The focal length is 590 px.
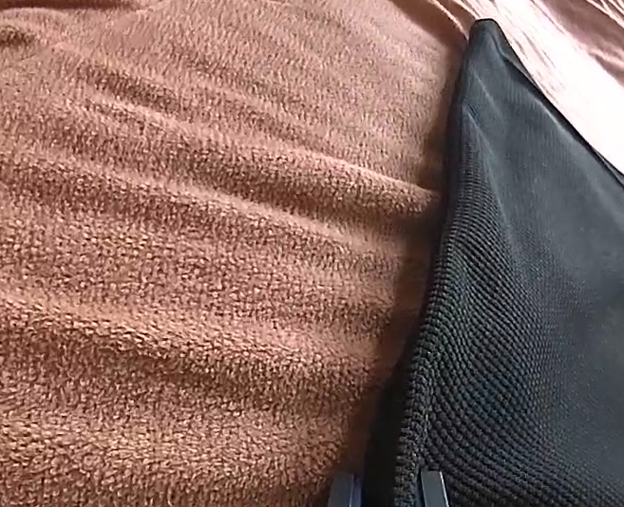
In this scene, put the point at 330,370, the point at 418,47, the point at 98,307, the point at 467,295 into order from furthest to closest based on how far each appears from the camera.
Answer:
the point at 418,47, the point at 467,295, the point at 330,370, the point at 98,307

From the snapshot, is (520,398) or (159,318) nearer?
(159,318)

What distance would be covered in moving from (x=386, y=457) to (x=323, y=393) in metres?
0.022

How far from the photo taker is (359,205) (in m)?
0.178

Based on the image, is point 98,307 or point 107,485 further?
point 98,307

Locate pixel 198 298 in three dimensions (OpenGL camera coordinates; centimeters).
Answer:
(-2.5, -1.0, -12.7)

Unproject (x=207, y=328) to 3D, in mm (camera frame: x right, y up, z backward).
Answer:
(-22, -16, -122)

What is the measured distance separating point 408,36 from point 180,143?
179 millimetres

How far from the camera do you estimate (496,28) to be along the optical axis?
0.332 metres

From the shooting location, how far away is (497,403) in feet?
0.477

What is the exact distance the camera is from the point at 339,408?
130 millimetres

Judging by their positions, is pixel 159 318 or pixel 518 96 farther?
pixel 518 96

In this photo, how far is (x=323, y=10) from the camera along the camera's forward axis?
24.9 cm

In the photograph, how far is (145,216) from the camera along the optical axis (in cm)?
13.1

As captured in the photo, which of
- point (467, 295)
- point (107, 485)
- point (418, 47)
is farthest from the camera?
point (418, 47)

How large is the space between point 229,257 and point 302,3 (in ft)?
0.510

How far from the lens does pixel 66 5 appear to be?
158 millimetres

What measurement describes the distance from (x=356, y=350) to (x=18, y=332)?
3.21 inches

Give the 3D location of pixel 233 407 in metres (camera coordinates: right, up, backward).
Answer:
(-0.016, -0.031, -0.116)

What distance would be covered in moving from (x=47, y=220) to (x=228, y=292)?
0.044 meters

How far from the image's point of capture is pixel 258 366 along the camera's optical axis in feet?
0.405

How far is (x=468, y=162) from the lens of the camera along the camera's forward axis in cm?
21.4

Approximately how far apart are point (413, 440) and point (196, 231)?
0.069 m
